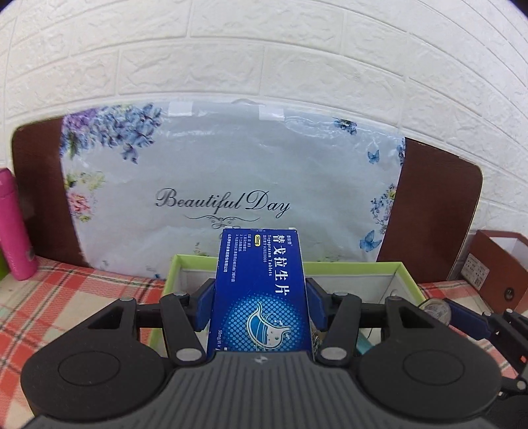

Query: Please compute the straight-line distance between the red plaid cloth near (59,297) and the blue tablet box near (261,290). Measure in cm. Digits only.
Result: 34.3
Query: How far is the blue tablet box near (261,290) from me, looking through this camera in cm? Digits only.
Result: 12.9
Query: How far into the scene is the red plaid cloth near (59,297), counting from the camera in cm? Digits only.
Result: 26.7
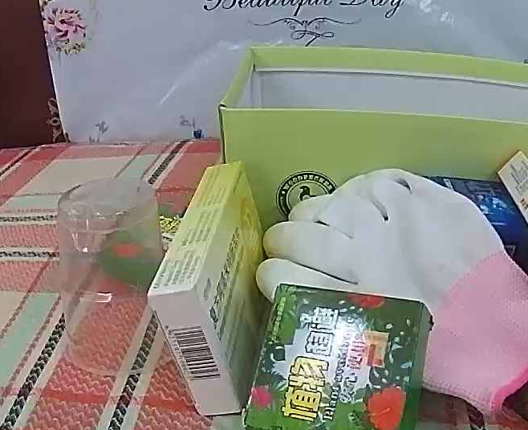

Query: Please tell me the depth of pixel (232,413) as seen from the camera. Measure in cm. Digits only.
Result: 24.3
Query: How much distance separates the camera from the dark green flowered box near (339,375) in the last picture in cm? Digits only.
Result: 21.9
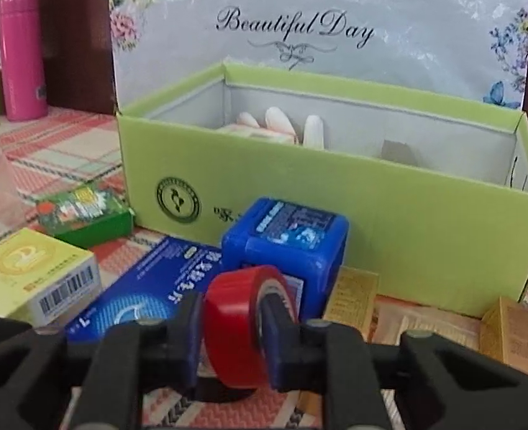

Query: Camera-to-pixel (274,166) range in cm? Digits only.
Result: 26.6
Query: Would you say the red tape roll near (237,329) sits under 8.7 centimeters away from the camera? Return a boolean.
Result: False
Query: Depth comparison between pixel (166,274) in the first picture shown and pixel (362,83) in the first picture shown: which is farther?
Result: pixel (166,274) in the first picture shown
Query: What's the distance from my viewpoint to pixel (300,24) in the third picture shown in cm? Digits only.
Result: 44.4
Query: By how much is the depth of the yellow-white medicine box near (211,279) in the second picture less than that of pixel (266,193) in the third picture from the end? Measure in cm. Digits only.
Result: 6.9
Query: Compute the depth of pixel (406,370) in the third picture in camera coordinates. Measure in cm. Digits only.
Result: 8.6
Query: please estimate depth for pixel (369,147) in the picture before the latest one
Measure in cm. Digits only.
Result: 32.8
